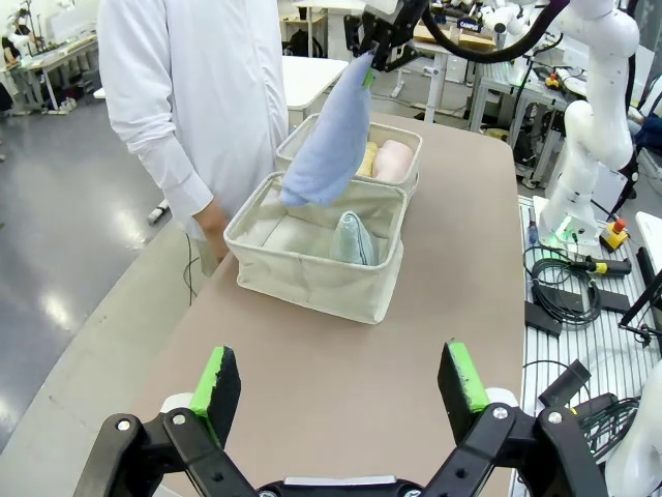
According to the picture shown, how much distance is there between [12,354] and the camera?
1425mm

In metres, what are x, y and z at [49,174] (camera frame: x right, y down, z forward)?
(-2.470, -0.696, 2.584)

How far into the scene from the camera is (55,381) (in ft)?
4.455

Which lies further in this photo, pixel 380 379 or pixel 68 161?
pixel 68 161

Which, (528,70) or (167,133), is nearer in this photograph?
(167,133)

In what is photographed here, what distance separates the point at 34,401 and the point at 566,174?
228.8cm

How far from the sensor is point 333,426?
1.664 ft

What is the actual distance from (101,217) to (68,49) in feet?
9.630

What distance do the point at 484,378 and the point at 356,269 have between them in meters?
0.281

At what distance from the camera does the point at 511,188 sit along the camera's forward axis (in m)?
0.918

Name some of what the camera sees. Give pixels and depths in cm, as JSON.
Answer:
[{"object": "bench", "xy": [341, 363], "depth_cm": 57.8}]

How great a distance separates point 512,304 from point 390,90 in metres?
3.657

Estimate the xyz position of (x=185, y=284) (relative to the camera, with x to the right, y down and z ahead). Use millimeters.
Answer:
(-730, 154, 1798)

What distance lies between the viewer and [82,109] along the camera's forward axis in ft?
11.604

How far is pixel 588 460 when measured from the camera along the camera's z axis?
71 mm

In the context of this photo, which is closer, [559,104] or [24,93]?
[559,104]

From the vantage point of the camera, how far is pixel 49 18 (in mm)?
2979

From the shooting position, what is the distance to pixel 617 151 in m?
0.699
